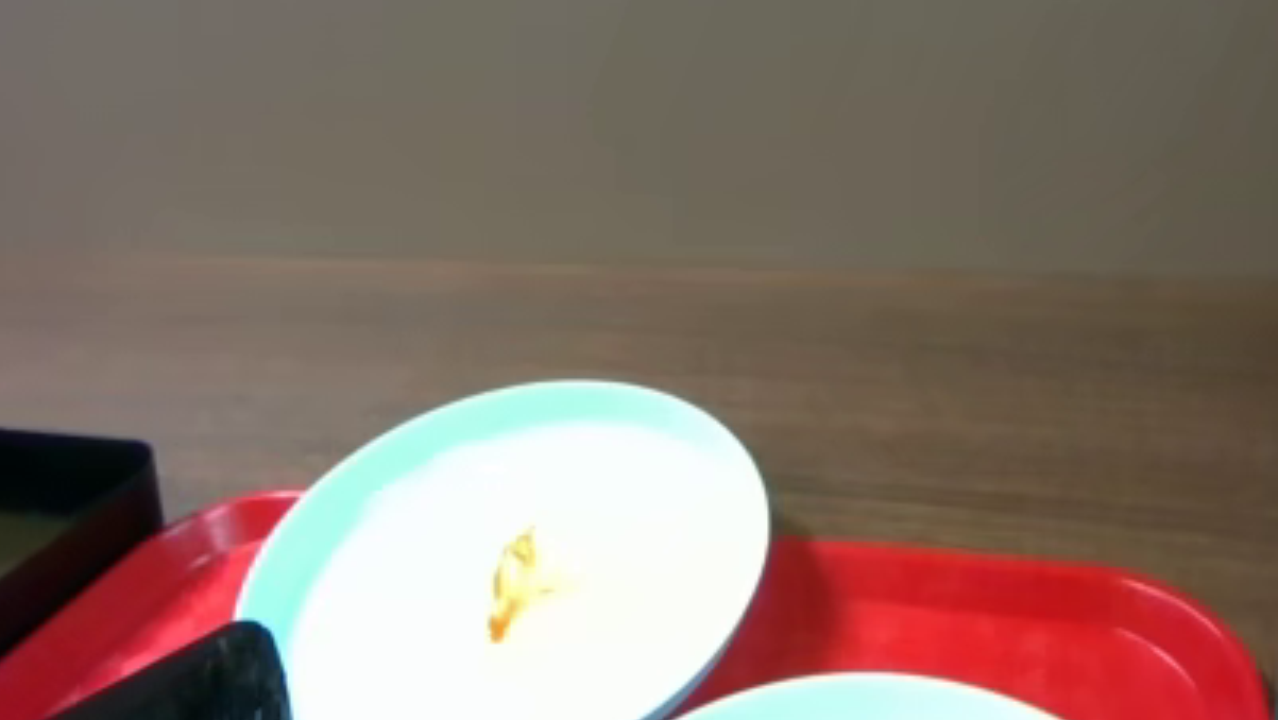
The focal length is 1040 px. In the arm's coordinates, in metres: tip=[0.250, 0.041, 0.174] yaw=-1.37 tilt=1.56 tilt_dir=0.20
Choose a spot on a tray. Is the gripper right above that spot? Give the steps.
Tray: pixel (1046, 619)
Spot straight below the gripper: below the image
Offset right in the image ≈ 0.079 m
Offset up in the image ≈ 0.202 m
Image right, in the arm's axes = (cos(yaw), sin(yaw)) = (cos(-1.37), sin(-1.37)) = (0.199, -0.980)
Image up, in the arm's axes = (-sin(yaw), cos(yaw)) = (0.980, 0.199)
Move = offset right × image right + offset up × image up = 0.079 × (0.199, -0.980) + 0.202 × (0.980, 0.199) = (0.214, -0.037) m
Goal = tip + move = (0.250, 0.041) + (0.214, -0.037) = (0.464, 0.004) m
Length of the move = √(0.214² + (-0.037)²) = 0.217 m
Lined up (within 0.02 m)? 0.217 ≥ 0.02, so no
